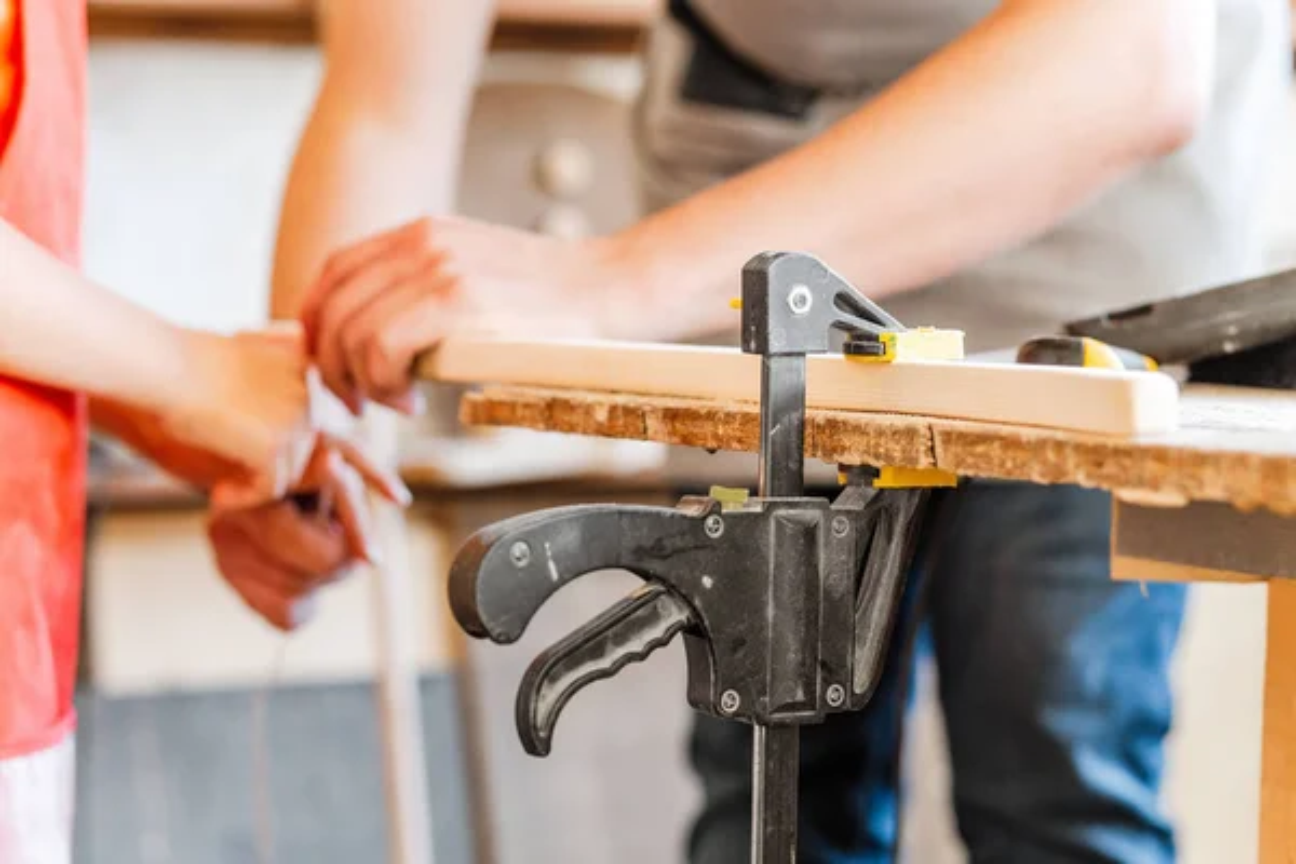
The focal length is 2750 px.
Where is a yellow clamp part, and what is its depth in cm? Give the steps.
Position in the image: (916, 346)
Edge pixels: (847, 355), (962, 342)
Size in the image = √((962 − 847)² + (355 − 342)²) = 116 px
Real size ≈ 5.2 cm
Distance = focal length × real size / size in the image = 2750 × 5.2 / 116 = 123.3 cm
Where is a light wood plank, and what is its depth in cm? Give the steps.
Position in the image: (824, 383)
Edge pixels: (428, 357), (1173, 402)
Size in the image = √((1173 − 428)² + (402 − 357)²) = 746 px
Real size ≈ 33.3 cm
Distance = focal length × real size / size in the image = 2750 × 33.3 / 746 = 122.8 cm
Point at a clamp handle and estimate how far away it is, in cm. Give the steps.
Position in the image: (564, 558)
Edge pixels: (450, 592), (713, 504)
Size in the image = √((713 − 450)² + (592 − 504)²) = 277 px
Real size ≈ 11.7 cm
Distance = focal length × real size / size in the image = 2750 × 11.7 / 277 = 116.2 cm
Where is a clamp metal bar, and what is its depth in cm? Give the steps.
Position in the image: (778, 484)
Edge pixels: (774, 860), (783, 355)
Size in the image = √((783 − 774)² + (860 − 355)²) = 505 px
Real size ≈ 22.6 cm
Distance = focal length × real size / size in the image = 2750 × 22.6 / 505 = 123.1 cm
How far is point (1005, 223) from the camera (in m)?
1.51
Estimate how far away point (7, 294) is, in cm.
145.3
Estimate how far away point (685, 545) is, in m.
1.19
